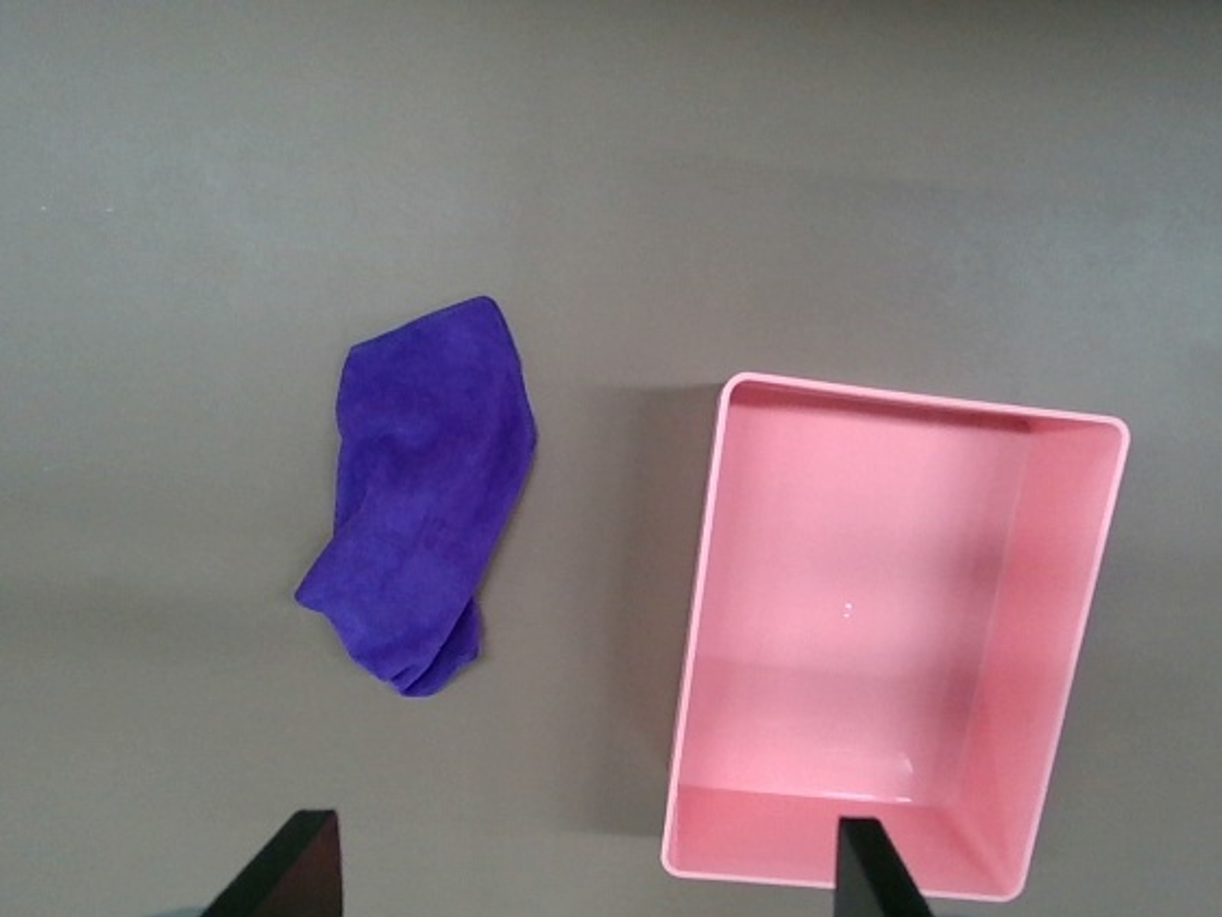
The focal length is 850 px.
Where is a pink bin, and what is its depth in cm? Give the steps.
Position in the image: (900, 545)
Opposite edges: (692, 619), (1072, 670)
Apparent size = √((1072 − 692)² + (670 − 619)²) = 383 px
Real size ≈ 24.8 cm
Distance from the camera = focal length × real size ÷ apparent size = 850 × 24.8 ÷ 383 = 55.0 cm
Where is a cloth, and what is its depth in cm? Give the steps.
Position in the image: (436, 425)
Opposite edges: (383, 678), (460, 302)
Apparent size = √((460 − 383)² + (678 − 302)²) = 384 px
Real size ≈ 26.3 cm
Distance from the camera = focal length × real size ÷ apparent size = 850 × 26.3 ÷ 384 = 58.2 cm
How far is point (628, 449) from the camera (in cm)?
58.3
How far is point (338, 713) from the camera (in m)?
0.62
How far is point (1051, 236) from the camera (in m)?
0.56
